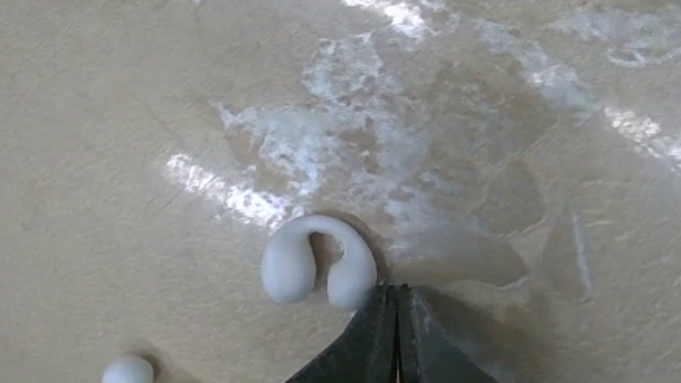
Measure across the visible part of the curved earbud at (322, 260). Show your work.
True size ≈ 2.8 cm
Edges: (264, 254), (376, 267)
Size in the image = √((376 − 264)² + (267 − 254)²) = 113 px
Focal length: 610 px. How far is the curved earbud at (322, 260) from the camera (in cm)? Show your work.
Depth = focal length × true size / size in the image = 610 × 2.8 / 113 = 15.1 cm
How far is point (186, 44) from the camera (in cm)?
15.6
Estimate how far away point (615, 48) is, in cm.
13.5
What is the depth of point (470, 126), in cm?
14.4
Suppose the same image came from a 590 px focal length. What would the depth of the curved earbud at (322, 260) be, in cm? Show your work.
Depth = focal length × true size / size in the image = 590 × 2.8 / 113 = 14.6 cm
